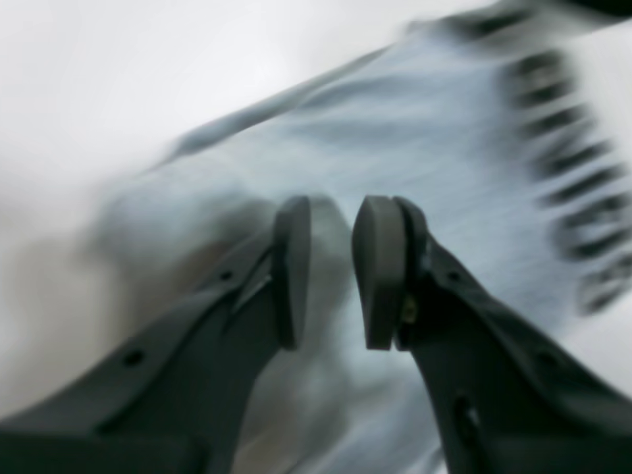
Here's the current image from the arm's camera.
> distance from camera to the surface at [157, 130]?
about 203 millimeters
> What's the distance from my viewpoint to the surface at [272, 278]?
about 91 millimeters
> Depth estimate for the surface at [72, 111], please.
about 208 millimeters
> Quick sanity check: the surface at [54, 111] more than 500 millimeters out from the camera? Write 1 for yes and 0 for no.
0
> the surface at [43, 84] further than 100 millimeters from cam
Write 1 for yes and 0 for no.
1
